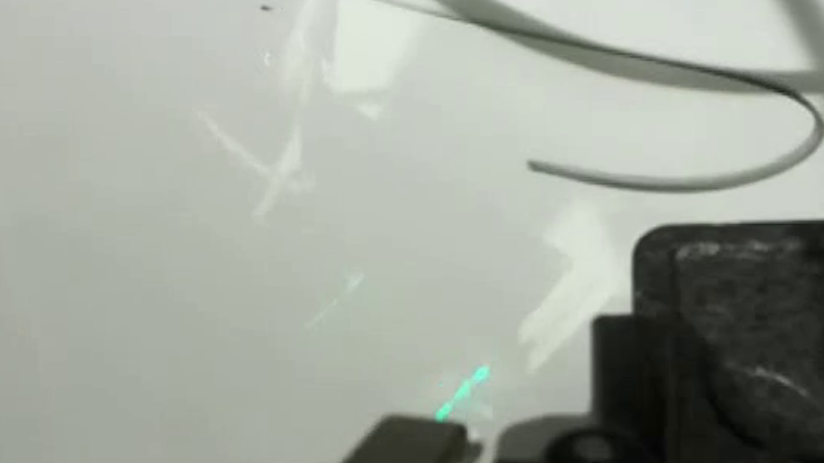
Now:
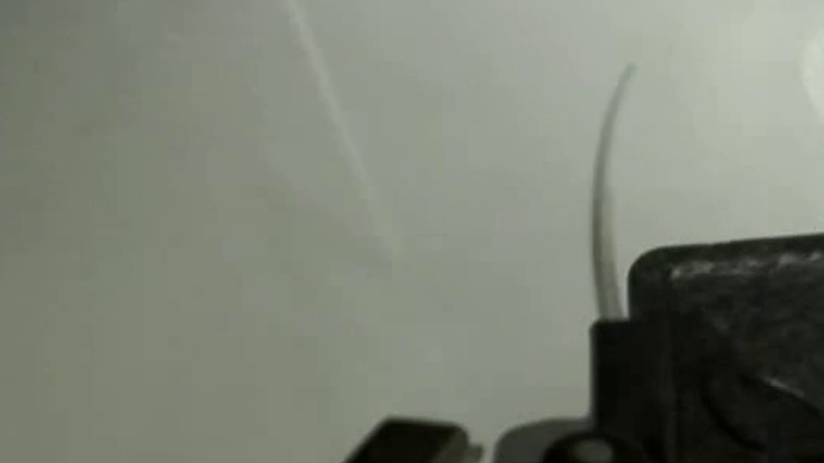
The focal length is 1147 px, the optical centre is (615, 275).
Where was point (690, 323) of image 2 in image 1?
moved
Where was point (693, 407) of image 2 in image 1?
moved
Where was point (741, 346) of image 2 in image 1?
moved
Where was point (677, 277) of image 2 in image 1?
moved
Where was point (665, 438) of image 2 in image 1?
on the gripper
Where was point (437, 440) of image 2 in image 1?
on the gripper
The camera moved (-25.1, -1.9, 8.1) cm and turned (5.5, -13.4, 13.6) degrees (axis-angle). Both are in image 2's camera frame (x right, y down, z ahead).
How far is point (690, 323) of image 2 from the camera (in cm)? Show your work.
Same point in image 1: it moved, so can't triangulate
Estimated depth ≈ 17.0 cm
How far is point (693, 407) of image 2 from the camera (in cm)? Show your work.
Same point in image 1: it moved, so can't triangulate
Estimated depth ≈ 16.2 cm
